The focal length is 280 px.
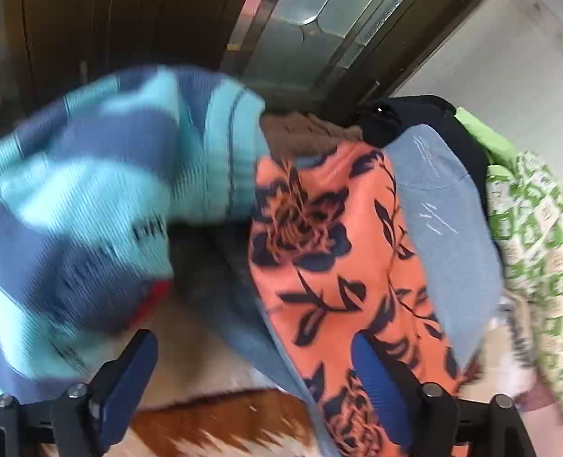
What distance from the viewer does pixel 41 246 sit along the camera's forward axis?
0.071 metres

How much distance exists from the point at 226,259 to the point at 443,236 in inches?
6.62

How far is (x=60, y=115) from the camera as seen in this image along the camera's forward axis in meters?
0.093

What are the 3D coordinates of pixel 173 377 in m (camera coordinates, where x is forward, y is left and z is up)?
(0.127, 0.057, -0.080)

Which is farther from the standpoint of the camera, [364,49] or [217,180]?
[364,49]

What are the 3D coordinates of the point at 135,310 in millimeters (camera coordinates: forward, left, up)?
(95, 56, -31)

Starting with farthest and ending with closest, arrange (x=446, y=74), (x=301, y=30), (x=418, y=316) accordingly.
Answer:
1. (x=446, y=74)
2. (x=301, y=30)
3. (x=418, y=316)

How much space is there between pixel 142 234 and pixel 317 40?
2.206 feet

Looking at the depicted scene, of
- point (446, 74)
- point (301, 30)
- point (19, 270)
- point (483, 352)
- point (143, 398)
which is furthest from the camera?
point (446, 74)

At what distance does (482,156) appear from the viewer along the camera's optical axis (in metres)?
0.306

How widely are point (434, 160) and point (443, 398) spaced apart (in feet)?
0.725

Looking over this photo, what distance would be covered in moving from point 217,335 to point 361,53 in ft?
2.524

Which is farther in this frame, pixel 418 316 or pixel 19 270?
pixel 418 316

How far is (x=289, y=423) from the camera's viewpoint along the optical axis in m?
0.139

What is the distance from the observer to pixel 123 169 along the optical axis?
3.40 inches

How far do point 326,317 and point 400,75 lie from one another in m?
0.897

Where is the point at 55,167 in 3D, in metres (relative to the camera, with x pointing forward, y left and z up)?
(0.082, 0.087, 0.027)

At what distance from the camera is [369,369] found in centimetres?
8.8

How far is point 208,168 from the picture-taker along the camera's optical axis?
0.386 ft

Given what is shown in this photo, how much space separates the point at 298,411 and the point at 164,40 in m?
0.622

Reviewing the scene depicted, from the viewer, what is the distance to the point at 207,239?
0.511 feet

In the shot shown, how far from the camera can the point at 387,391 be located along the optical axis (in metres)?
0.073

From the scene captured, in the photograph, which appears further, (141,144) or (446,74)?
(446,74)
